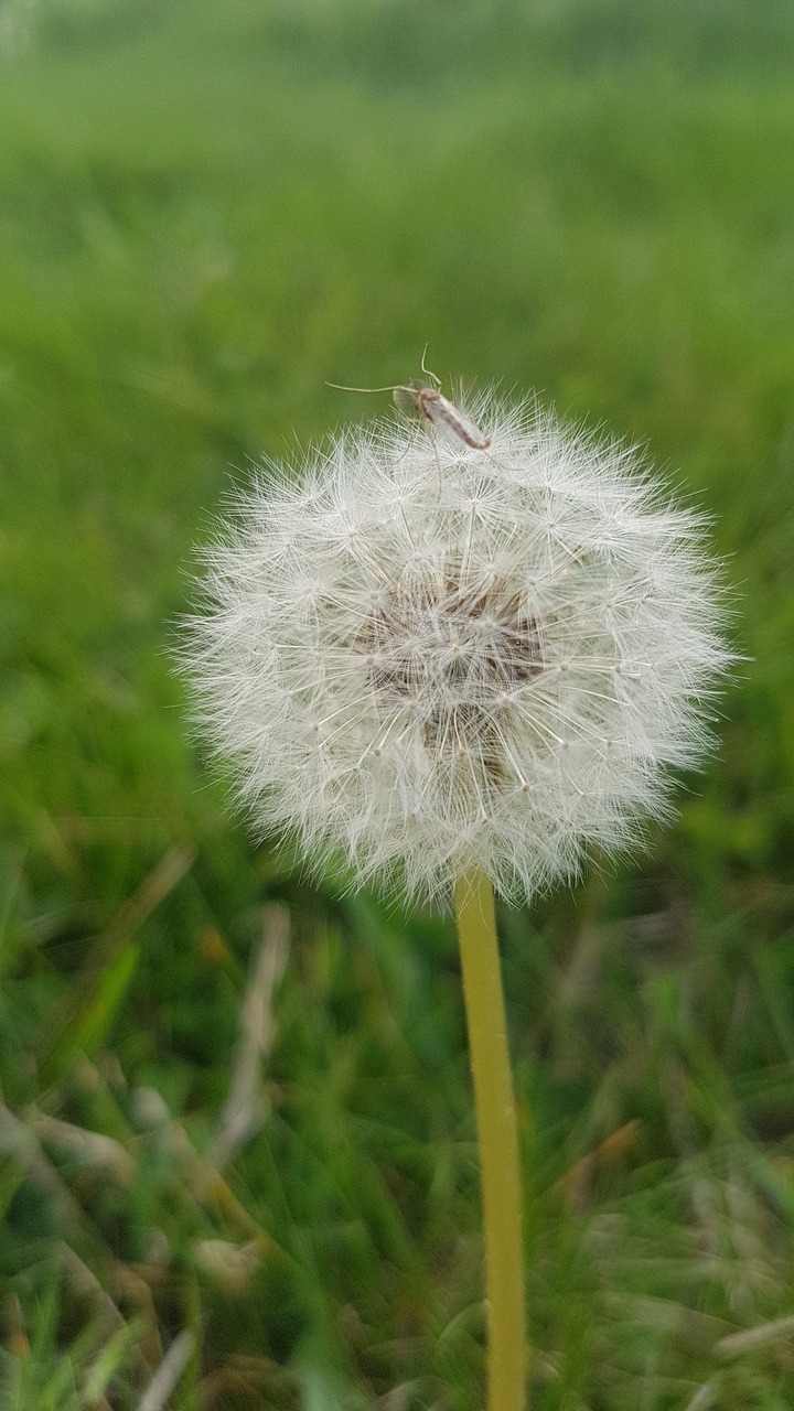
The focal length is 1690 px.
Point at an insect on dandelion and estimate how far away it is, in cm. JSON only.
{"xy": [430, 407], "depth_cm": 14.5}
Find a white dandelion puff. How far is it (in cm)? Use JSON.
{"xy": [458, 653], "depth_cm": 14.0}
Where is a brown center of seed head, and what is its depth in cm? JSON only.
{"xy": [452, 661], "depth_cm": 14.1}
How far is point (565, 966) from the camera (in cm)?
21.1
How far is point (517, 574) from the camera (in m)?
0.149
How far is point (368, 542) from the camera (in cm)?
15.4
